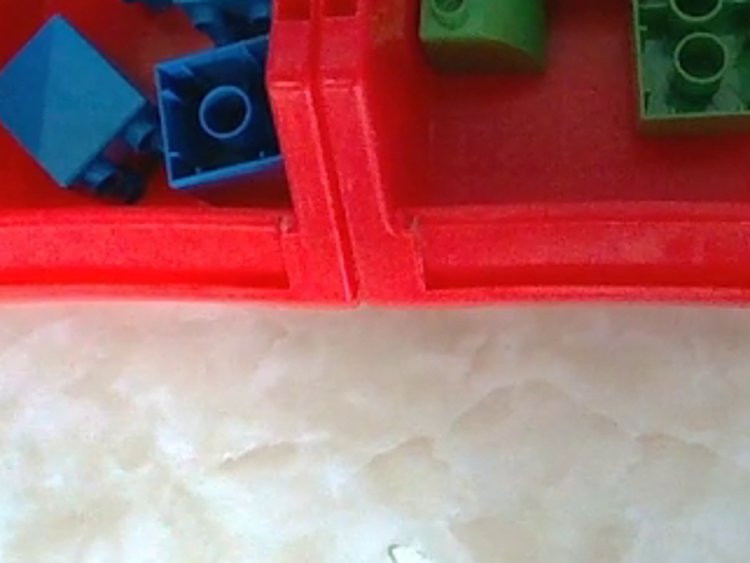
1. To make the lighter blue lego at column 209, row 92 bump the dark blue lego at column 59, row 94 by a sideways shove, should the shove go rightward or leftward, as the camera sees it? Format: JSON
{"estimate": "leftward"}
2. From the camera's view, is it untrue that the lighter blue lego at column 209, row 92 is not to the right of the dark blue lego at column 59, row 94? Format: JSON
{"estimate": "yes"}
